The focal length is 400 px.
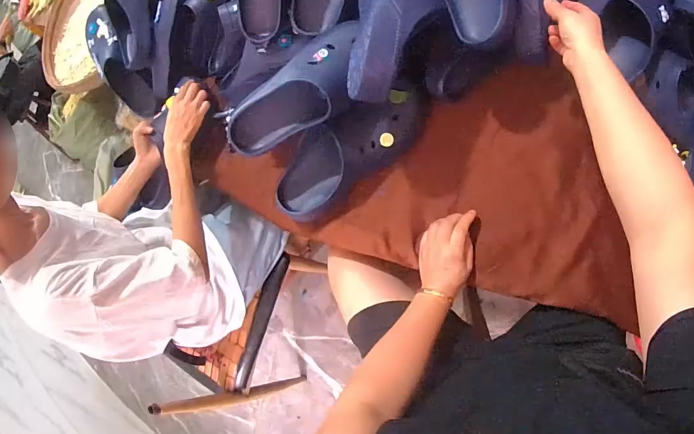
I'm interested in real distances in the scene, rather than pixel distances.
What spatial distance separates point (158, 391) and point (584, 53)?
1887mm

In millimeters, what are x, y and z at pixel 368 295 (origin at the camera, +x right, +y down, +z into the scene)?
(35, 137, 683)

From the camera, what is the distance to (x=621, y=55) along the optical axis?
0.47 metres

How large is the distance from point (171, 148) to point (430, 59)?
0.48 m

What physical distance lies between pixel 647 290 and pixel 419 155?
0.40m

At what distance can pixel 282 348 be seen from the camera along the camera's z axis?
4.378 ft

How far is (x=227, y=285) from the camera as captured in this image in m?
0.85

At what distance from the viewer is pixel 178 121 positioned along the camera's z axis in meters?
0.67

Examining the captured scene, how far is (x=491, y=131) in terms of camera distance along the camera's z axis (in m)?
0.57

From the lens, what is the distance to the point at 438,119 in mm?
588

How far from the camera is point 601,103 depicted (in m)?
0.34

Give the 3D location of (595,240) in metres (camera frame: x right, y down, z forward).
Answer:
(0.366, 0.042, 0.504)

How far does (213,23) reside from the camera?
71.5 cm

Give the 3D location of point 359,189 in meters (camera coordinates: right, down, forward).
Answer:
(0.020, -0.044, 0.620)

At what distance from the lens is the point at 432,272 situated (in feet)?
1.83

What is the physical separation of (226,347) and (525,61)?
35.23 inches

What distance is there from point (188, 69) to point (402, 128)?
49.6 cm

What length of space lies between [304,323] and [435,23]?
1.08 metres
